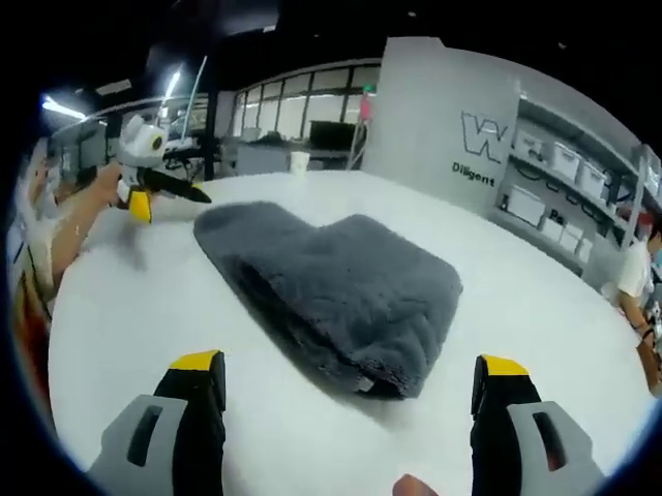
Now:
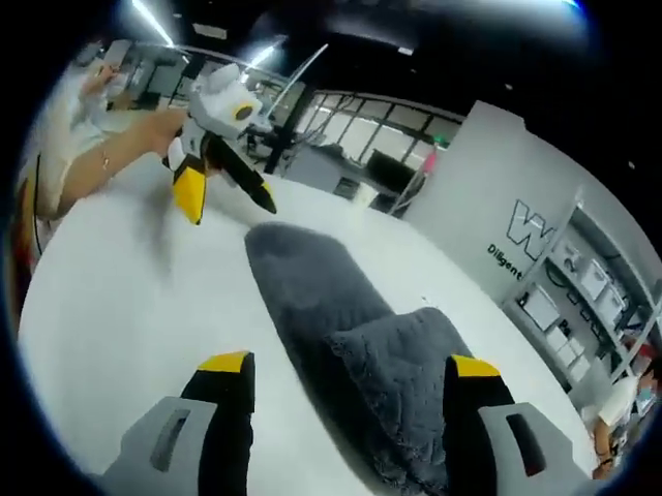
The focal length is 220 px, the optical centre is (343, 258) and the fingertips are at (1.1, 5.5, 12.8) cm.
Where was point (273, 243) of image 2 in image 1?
[213, 222]
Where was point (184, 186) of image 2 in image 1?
[135, 204]
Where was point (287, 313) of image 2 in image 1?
[228, 262]
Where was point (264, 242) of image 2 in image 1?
[206, 225]
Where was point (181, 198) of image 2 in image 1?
[135, 212]
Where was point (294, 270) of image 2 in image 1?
[231, 232]
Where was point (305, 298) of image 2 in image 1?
[242, 247]
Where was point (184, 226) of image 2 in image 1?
[149, 243]
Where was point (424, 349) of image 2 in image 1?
[345, 243]
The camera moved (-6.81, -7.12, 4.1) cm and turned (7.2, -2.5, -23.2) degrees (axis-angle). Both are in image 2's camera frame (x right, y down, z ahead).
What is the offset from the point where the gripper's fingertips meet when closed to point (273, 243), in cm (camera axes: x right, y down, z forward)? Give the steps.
In image 1: (213, 222)
Lens distortion: too large to triangulate
Estimated depth ≈ 26.7 cm
Right of the camera ≈ -8.8 cm
Down from the camera ≈ -1.9 cm
From the fingertips = (right, down, depth) − fingertips = (-8.8, -1.9, 26.7) − (1.1, 5.5, 12.8) = (-9.9, -7.4, 13.9) cm
Between the fingers? no
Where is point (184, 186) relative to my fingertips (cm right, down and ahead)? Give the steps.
In image 1: (135, 204)
Lens distortion: too large to triangulate
Estimated depth ≈ 15.8 cm
Right of the camera ≈ -14.9 cm
Down from the camera ≈ -6.8 cm
From the fingertips = (right, down, depth) − fingertips = (-14.9, -6.8, 15.8) − (1.1, 5.5, 12.8) = (-16.0, -12.3, 3.0) cm
Between the fingers? no
